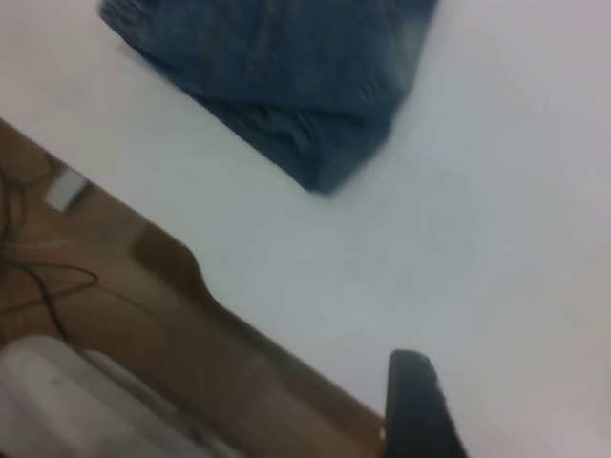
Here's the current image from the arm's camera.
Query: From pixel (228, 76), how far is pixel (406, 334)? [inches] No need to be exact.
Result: 11 in.
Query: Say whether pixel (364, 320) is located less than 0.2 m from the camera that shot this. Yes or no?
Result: No.
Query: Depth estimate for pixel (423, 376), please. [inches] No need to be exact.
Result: 4 in.
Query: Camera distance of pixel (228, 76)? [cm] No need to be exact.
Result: 56 cm.
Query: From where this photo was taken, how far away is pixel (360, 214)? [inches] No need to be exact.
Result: 20 in.
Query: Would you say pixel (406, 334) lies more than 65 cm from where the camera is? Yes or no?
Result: No.
